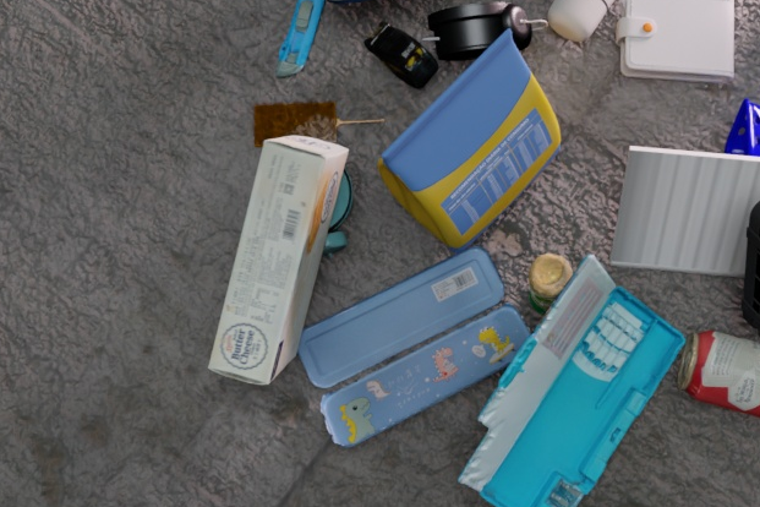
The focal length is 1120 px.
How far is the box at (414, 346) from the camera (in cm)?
106.5
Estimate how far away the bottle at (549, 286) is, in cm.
103.5
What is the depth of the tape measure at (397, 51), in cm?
111.4
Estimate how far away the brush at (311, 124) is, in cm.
112.3
